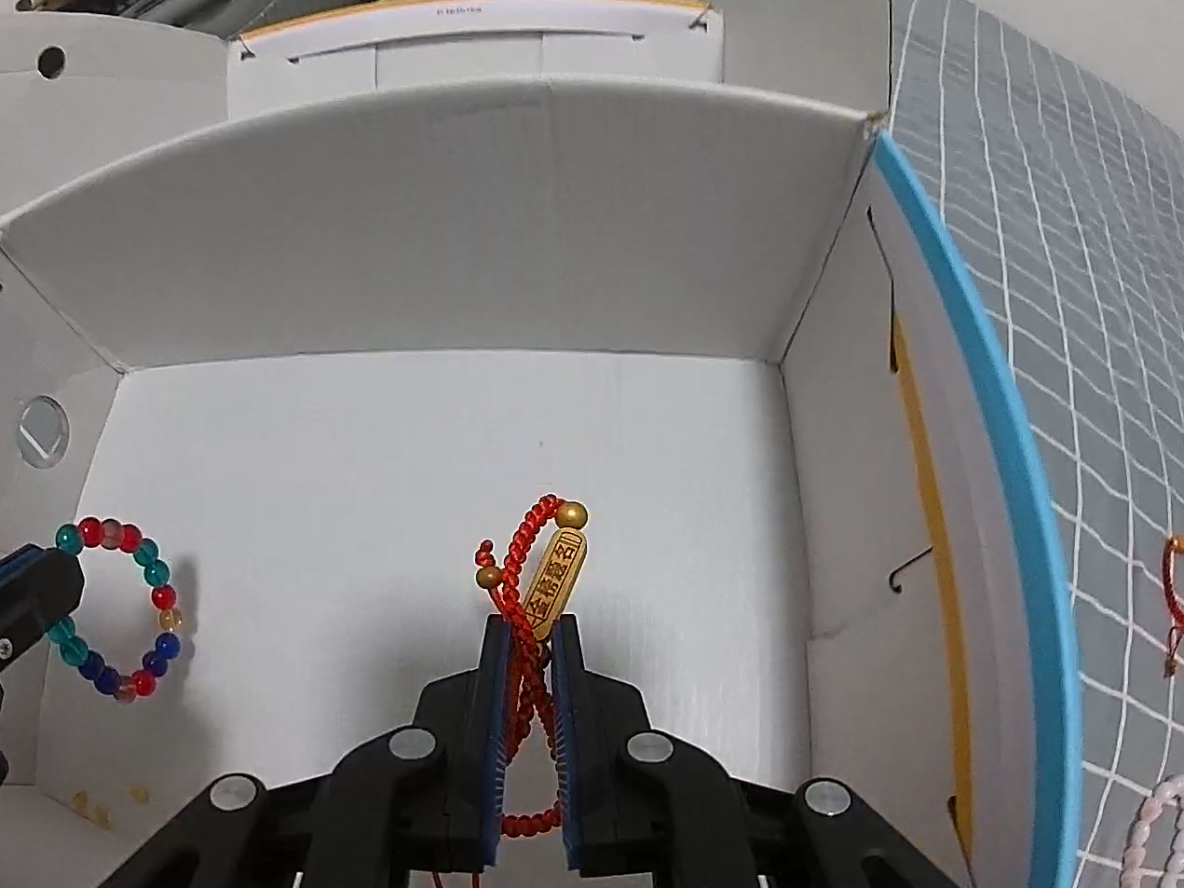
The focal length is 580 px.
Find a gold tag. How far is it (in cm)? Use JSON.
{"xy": [560, 565], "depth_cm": 13.0}
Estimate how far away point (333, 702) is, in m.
0.178
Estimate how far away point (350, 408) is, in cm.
22.2
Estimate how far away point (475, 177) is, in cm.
15.0
